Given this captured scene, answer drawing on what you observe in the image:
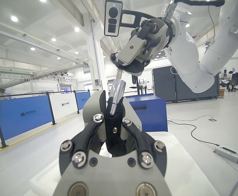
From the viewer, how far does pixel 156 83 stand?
3948 millimetres

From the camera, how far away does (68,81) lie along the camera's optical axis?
721.4 centimetres

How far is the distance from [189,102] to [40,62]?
858.5 cm

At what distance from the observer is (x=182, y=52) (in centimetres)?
25.0

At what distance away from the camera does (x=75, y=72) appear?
7.523 meters

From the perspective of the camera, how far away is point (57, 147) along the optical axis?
5.422ft

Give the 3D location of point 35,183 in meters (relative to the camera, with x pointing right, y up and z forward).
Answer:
(-0.260, -0.280, 0.257)

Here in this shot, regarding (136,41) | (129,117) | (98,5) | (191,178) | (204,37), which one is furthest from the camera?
(204,37)

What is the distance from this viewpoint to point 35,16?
2.818 metres

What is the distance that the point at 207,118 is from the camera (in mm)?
1897

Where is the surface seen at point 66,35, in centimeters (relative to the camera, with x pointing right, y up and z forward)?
(-238.6, 323.0, 427.3)

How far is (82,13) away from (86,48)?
2146 mm

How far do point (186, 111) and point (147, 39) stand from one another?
10.703 ft

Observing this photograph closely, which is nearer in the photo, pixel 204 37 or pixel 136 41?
pixel 136 41

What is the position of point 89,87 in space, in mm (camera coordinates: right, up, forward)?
(-2034, 994, 7261)

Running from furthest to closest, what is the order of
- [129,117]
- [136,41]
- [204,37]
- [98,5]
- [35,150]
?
[204,37]
[98,5]
[35,150]
[136,41]
[129,117]

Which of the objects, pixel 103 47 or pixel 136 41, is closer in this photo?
pixel 136 41

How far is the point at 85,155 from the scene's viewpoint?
0.205 feet

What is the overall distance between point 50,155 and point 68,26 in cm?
491.9

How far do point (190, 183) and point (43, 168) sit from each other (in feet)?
5.460

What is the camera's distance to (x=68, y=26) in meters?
3.788

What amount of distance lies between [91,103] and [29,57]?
705.7 centimetres

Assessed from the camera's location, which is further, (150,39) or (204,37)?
(204,37)
